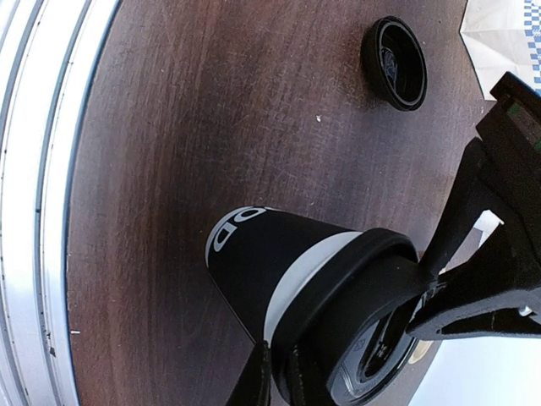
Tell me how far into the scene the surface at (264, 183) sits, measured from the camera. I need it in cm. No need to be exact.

19

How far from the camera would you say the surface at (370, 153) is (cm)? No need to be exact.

24

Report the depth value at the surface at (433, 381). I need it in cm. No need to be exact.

57

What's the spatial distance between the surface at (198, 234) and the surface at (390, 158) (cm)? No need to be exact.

19

